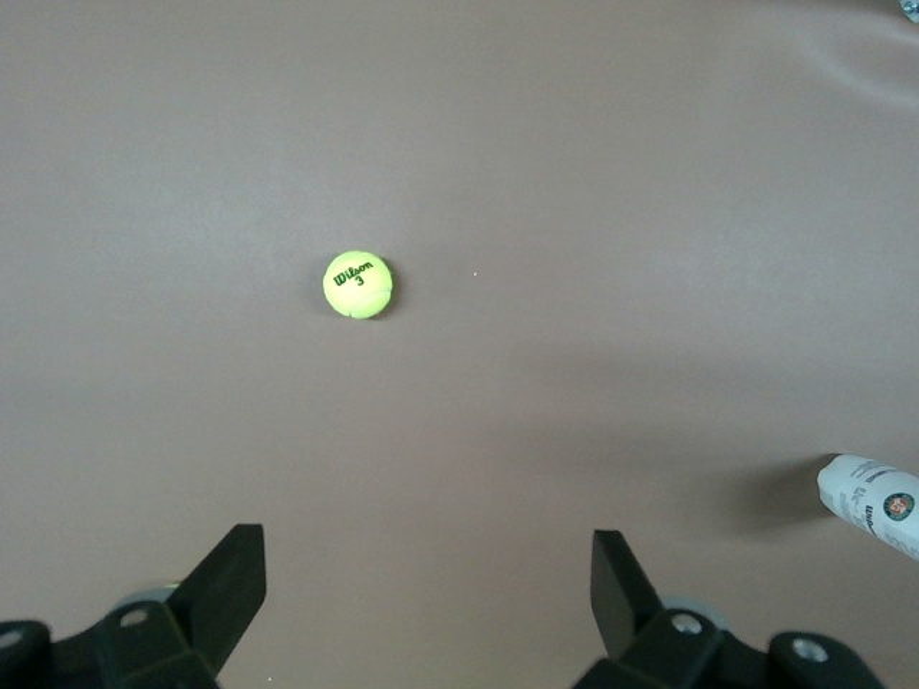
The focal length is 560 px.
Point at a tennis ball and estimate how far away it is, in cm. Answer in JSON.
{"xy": [359, 279], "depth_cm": 54.4}
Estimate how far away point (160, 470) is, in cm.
62.3
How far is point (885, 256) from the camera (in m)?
0.617
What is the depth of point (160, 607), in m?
0.105
